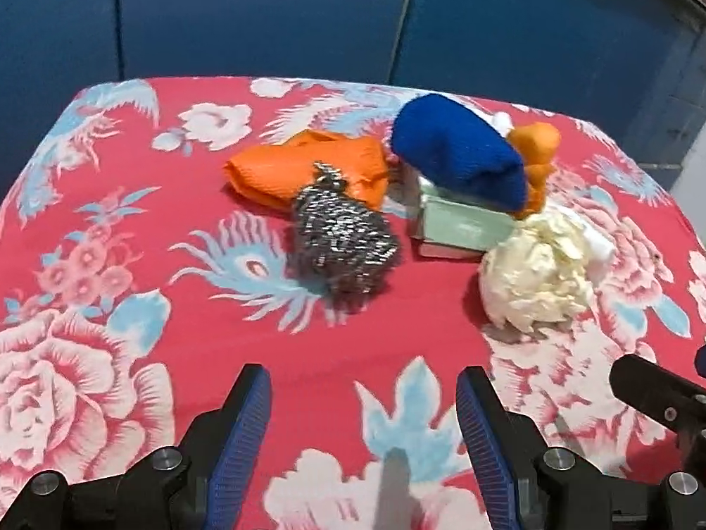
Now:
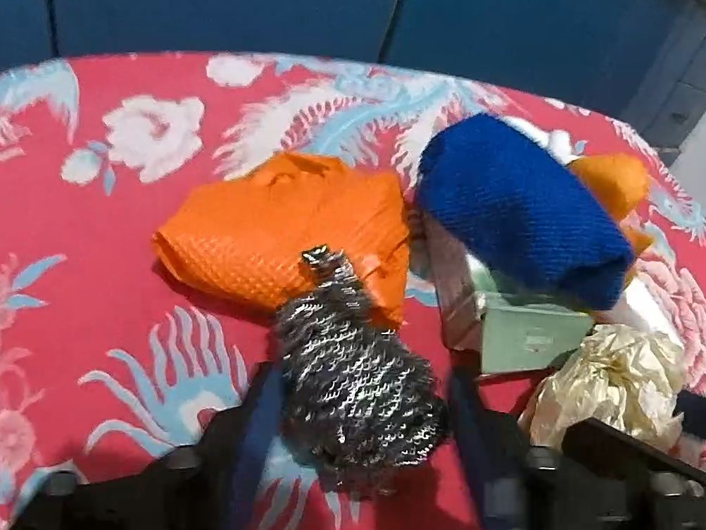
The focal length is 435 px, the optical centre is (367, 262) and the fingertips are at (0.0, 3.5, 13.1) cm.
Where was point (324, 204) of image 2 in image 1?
[330, 150]
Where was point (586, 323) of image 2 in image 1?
[508, 220]
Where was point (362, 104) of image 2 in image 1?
[363, 108]
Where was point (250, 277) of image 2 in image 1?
[283, 183]
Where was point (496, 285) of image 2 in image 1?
[437, 193]
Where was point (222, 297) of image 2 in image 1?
[266, 204]
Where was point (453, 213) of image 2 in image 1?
[408, 149]
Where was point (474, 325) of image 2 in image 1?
[421, 213]
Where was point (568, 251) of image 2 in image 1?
[475, 160]
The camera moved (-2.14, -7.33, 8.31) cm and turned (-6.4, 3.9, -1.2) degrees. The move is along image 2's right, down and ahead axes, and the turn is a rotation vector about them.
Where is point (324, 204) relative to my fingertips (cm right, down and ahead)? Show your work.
Same point in image 1: (330, 150)
Lens distortion: small
Corrected for the turn = (330, 150) rotated by (6.4, -3.9, 1.2) degrees = (301, 94)
Shift in y = 94 − 204 = -110 px
Pixels from centre = 94 − 262 = -168 px
Depth = (focal length × move down − pixels from centre × move ahead) ÷ shift = (435 × (-7.33) − (-168) × 8.31) ÷ (-110) = (-3188.55 − (-1396.08)) ÷ (-110) = -1792.47 ÷ (-110) = 16.3 cm
Right of the camera = (x − centre x) × depth ÷ focal length = (324 − 367) × 16.3 ÷ 435 = -1.6 cm
Down from the camera = (y − centre y) × depth ÷ focal length = (204 − 262) × 16.3 ÷ 435 = -2.2 cm
Offset = (right, down, depth) − fingertips = (-1.6, -2.2, 16.3) − (0.0, 3.5, 13.1) = (-1.6, -5.7, 3.2) cm
Would the fingertips close on that exact spot? no
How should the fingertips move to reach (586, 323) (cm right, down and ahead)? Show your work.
Same point in image 1: (508, 220)
Lens distortion: significant, but it mostly cancels in the depth
Corrected for the turn = (508, 220) rotated by (6.4, -3.9, 1.2) degrees = (479, 174)
Shift in y = 174 − 323 = -149 px
Pixels from centre = 174 − 262 = -88 px
Depth = (focal length × move down − pixels from centre × move ahead) ÷ shift = (435 × (-7.33) − (-88) × 8.31) ÷ (-149) = (-3188.55 − (-731.28)) ÷ (-149) = -2457.27 ÷ (-149) = 16.5 cm
Right of the camera ≈ 9.2 cm
Down from the camera ≈ 2.5 cm
Offset = (right, down, depth) − fingertips = (9.2, 2.5, 16.5) − (0.0, 3.5, 13.1) = (9.2, -1.0, 3.4) cm
Would the fingertips close on that exact spot? no
